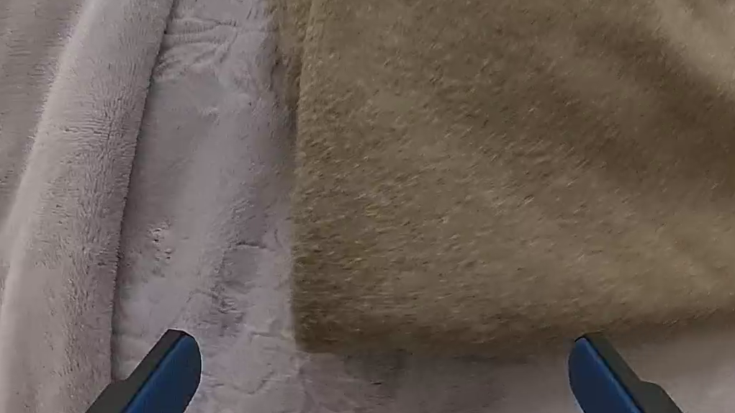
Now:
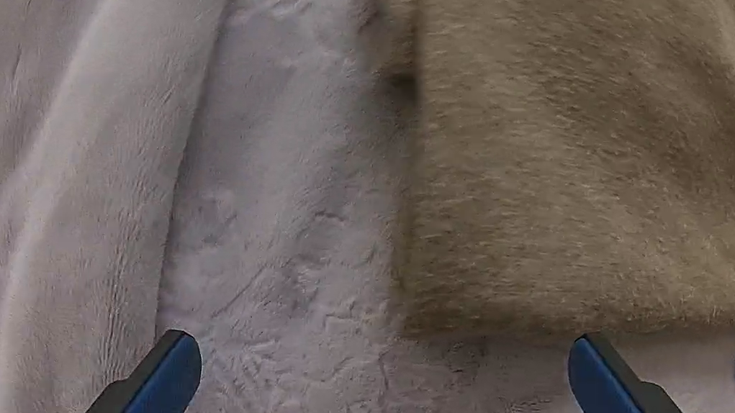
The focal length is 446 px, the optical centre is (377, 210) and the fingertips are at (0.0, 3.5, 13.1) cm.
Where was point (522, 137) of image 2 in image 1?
[408, 152]
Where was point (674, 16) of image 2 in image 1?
[594, 0]
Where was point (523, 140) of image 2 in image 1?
[410, 155]
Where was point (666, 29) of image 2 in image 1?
[584, 15]
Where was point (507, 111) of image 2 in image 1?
[390, 129]
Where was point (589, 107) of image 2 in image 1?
[490, 111]
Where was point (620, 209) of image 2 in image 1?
[531, 211]
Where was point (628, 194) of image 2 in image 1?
[543, 195]
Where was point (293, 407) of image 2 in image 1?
out of view
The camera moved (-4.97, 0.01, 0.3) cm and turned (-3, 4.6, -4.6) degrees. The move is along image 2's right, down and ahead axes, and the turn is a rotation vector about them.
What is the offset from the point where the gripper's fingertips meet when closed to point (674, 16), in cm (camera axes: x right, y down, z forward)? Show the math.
Same point in image 1: (594, 0)
Lens distortion: too large to triangulate
Depth by eye ≈ 15.4 cm
Right of the camera ≈ 13.5 cm
Down from the camera ≈ -8.8 cm
From the fingertips = (right, down, depth) - fingertips = (13.5, -8.8, 15.4) - (0.0, 3.5, 13.1) = (13.5, -12.3, 2.3) cm
Between the fingers? no
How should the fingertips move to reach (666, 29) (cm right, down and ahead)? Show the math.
Same point in image 1: (584, 15)
Lens distortion: too large to triangulate
Depth by eye ≈ 15.5 cm
Right of the camera ≈ 12.9 cm
Down from the camera ≈ -8.0 cm
From the fingertips = (right, down, depth) - fingertips = (12.9, -8.0, 15.5) - (0.0, 3.5, 13.1) = (12.9, -11.5, 2.4) cm
Between the fingers? no
